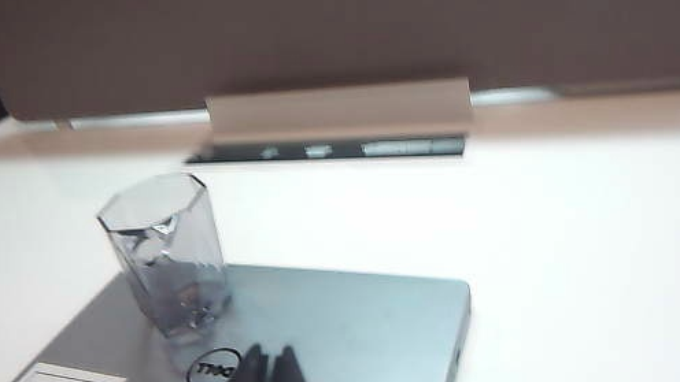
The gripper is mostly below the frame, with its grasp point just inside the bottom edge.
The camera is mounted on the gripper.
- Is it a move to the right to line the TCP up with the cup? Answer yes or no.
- no
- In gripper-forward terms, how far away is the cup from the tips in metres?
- About 0.269 m along the axis.
